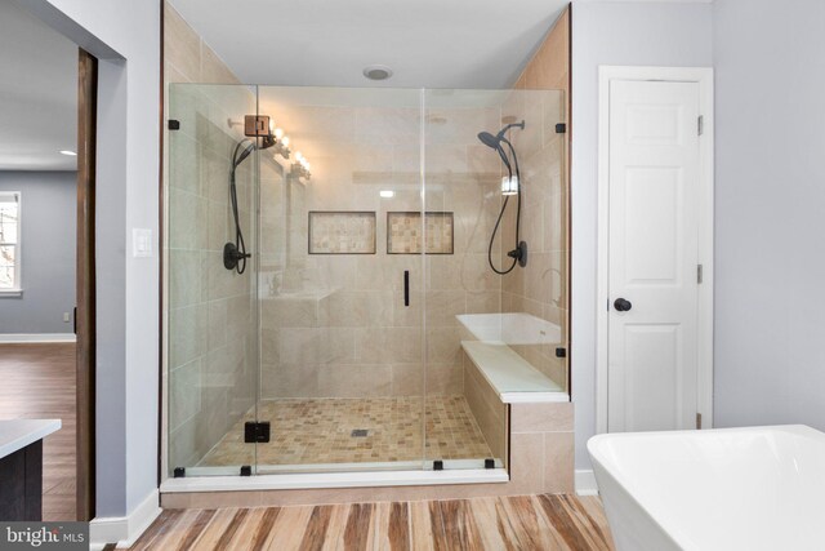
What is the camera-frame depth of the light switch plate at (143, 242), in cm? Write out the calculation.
Edges: (142, 228), (142, 257)
Physical size across the line of sight: about 13.2 cm
Size in pixels = 257 - 228 = 29 px
Focal length: about 430 px
Distance from the camera = focal length * physical size / size in pixels = 430 * 13.2 / 29 = 195.7 cm
